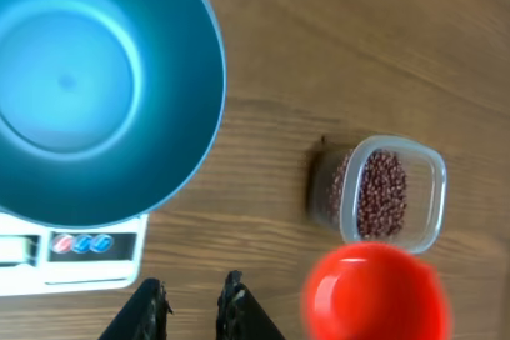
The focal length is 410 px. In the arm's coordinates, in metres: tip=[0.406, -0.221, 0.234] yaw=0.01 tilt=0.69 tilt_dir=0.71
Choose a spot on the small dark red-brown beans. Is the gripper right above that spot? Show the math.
Small dark red-brown beans: at (381, 191)
Going straight down, the gripper lands at: (51, 211)
Gap right in the image: about 0.355 m
Gap up in the image: about -0.014 m (measured parallel to the ground, though from here the point appears above the landing spot)
Image right, in the arm's axes = (cos(yaw), sin(yaw)) = (cos(0.01), sin(0.01)) = (1.000, 0.010)
Image up, in the arm's axes = (-sin(yaw), cos(yaw)) = (-0.010, 1.000)
Move = gap right * image right + gap up * image up = 0.355 * (1.000, 0.010) + (-0.014) * (-0.010, 1.000) = (0.355, -0.010) m
Goal = tip + move = (0.406, -0.221) + (0.355, -0.010) = (0.761, -0.231) m
Length of the move = sqrt(0.355^2 + (-0.010)^2) = 0.355 m
Lined up (within 0.02 m)? 0.355 >= 0.02, so no
